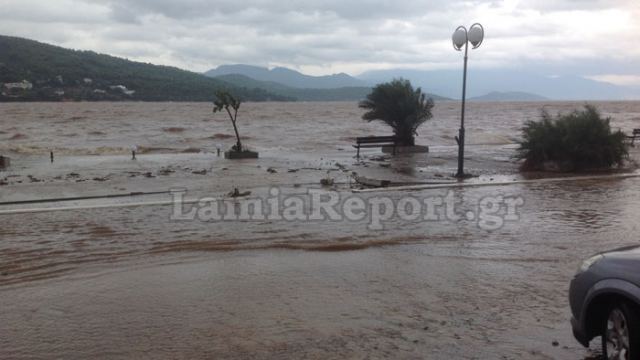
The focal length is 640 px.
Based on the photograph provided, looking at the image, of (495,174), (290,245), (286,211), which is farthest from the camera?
(495,174)

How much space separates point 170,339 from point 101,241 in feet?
14.8

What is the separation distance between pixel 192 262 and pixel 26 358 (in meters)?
3.23

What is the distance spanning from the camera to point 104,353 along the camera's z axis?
4.94 m

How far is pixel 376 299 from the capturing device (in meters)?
6.31

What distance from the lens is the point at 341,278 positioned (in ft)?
23.5

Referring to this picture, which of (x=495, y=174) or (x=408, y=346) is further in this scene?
(x=495, y=174)

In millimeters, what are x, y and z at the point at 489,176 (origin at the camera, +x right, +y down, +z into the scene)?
(4690, -97, 17797)

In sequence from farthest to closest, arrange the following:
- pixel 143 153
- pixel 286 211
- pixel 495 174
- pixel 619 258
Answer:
1. pixel 143 153
2. pixel 495 174
3. pixel 286 211
4. pixel 619 258

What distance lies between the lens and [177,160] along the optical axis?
26.3m

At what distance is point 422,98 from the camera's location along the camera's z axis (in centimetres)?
2864

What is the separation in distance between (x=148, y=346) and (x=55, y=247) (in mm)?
4461

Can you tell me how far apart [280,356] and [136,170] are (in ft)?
59.6

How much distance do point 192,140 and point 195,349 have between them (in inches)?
1614

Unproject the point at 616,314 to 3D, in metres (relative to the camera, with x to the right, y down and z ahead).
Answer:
(1.97, 0.90, 4.28)

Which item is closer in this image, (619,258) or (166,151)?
(619,258)

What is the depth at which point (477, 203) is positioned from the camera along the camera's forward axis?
491 inches

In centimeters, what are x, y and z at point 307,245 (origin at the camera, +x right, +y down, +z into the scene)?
(-17, 91, 894)

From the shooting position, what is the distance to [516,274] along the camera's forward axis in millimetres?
7203

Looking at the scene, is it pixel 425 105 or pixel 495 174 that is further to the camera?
pixel 425 105

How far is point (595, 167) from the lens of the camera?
727 inches

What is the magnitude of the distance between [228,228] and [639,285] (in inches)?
277

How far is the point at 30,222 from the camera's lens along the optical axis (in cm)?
1085
